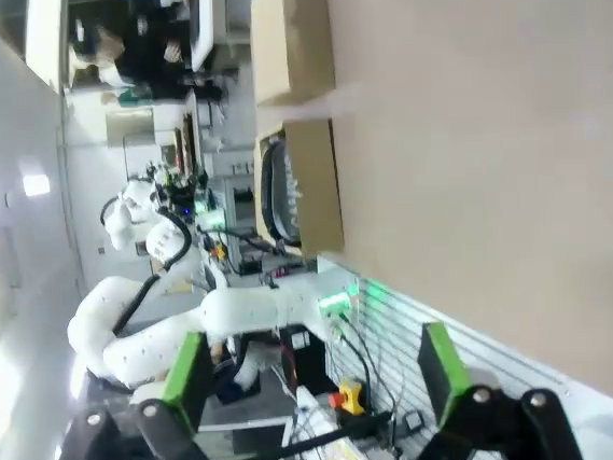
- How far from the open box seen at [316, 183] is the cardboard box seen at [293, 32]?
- Approximately 0.271 m.
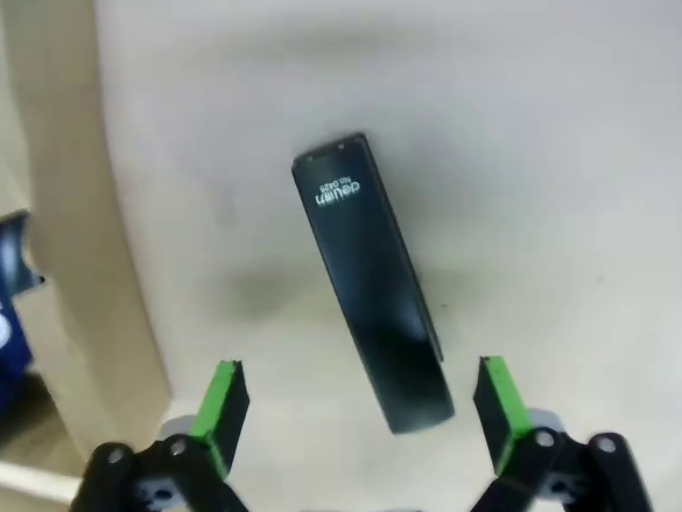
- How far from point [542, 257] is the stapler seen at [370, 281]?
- Approximately 0.101 m.
